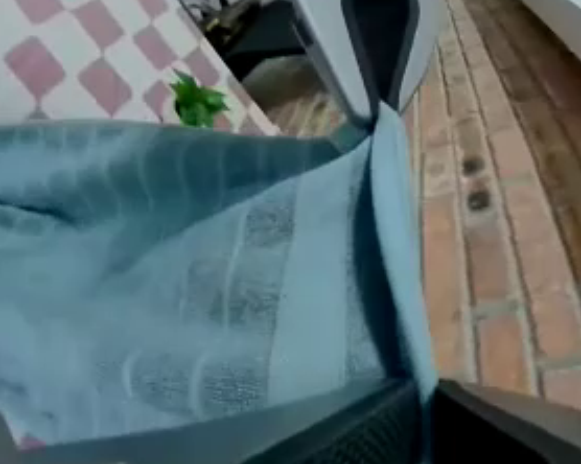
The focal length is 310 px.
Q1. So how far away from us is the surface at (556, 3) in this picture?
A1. The camera is 13.3 in from the surface at (556, 3).

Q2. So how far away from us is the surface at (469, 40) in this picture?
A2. The camera is 24.6 in from the surface at (469, 40).

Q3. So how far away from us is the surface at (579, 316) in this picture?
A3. The camera is 7.9 in from the surface at (579, 316).

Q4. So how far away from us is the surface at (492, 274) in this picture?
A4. The camera is 11.3 in from the surface at (492, 274).

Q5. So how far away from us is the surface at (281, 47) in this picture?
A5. The camera is 33.7 in from the surface at (281, 47).

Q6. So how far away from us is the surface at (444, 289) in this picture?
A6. The camera is 12.5 in from the surface at (444, 289).

